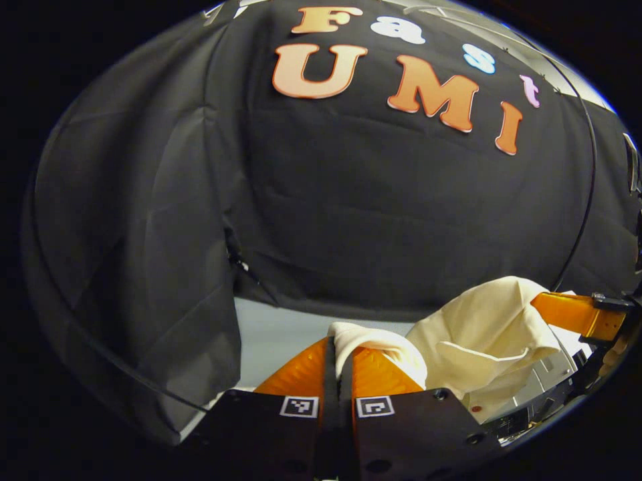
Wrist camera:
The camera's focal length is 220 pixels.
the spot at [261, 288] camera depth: 99.5 centimeters
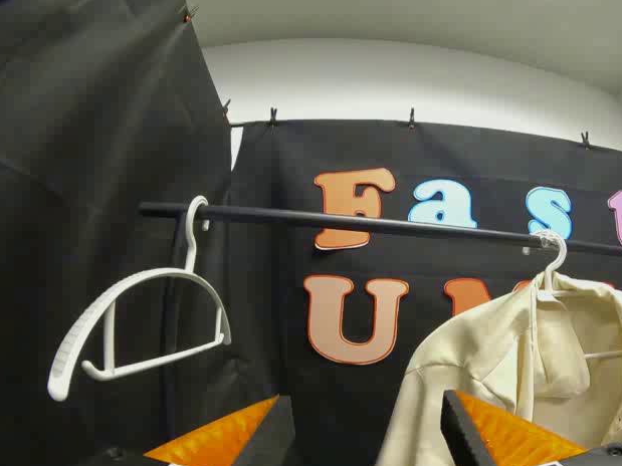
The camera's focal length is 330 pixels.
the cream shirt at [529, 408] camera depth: 26.5 centimeters
